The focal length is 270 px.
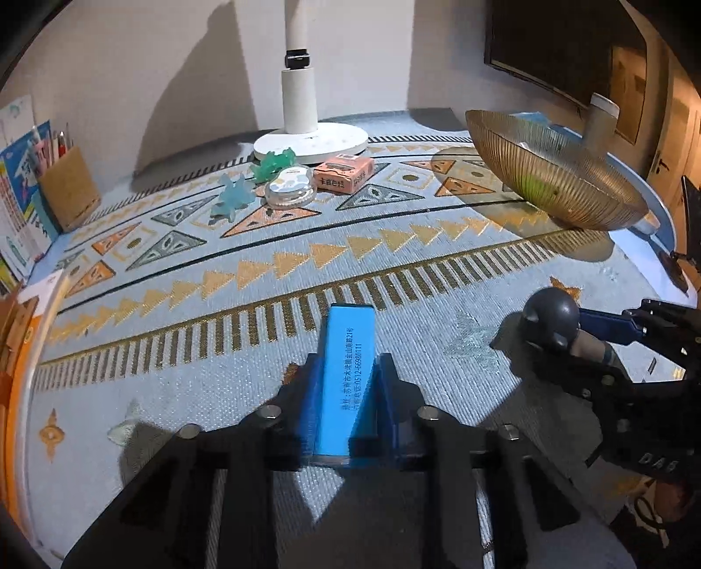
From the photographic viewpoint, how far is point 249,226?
0.205m

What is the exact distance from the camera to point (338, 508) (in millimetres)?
83

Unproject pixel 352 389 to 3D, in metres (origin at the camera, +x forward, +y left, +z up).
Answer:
(0.107, -0.002, -0.040)

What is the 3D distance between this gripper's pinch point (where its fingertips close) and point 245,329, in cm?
5.9

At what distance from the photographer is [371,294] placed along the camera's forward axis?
15.7cm

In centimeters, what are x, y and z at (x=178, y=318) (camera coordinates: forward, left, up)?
(14.5, 10.6, -1.7)

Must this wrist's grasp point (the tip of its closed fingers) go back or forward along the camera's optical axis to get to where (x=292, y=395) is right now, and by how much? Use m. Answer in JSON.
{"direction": "back", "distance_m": 0.044}

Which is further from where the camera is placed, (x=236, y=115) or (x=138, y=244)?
(x=236, y=115)

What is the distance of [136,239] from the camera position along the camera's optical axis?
20.6 centimetres

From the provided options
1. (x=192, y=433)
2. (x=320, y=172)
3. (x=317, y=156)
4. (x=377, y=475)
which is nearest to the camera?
(x=192, y=433)

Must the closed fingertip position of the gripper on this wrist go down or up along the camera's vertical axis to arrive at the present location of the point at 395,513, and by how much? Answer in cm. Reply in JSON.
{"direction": "down", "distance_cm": 5.5}

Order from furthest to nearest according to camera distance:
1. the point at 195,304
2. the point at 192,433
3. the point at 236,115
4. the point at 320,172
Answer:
the point at 236,115 → the point at 320,172 → the point at 195,304 → the point at 192,433

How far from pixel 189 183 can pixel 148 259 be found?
0.479ft

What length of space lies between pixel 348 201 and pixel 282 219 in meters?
0.059

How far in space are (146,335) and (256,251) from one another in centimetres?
9.8

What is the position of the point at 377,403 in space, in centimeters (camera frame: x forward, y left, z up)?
(10.3, -1.2, -4.6)

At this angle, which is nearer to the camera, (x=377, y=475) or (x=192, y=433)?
(x=192, y=433)

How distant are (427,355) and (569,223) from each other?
0.243 meters

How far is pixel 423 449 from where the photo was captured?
2.61 inches

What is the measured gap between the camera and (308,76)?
26.7 centimetres

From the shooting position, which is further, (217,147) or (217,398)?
(217,147)

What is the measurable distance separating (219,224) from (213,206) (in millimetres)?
40

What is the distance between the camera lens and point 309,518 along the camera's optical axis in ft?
0.261

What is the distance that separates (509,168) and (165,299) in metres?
0.307

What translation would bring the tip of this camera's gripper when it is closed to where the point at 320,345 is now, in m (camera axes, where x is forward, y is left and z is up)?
(0.005, 0.014, 0.008)

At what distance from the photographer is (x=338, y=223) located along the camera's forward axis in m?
0.205

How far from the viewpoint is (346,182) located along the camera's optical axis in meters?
0.225
